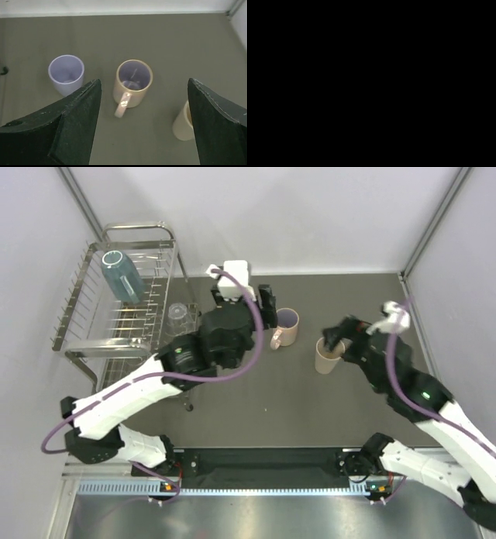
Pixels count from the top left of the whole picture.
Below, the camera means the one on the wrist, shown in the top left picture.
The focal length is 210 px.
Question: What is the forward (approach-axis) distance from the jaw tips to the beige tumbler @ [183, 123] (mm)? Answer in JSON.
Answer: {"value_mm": 113}

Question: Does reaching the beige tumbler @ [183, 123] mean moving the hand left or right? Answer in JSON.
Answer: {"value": "right"}

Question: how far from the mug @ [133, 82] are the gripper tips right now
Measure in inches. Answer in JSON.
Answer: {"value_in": 17.1}

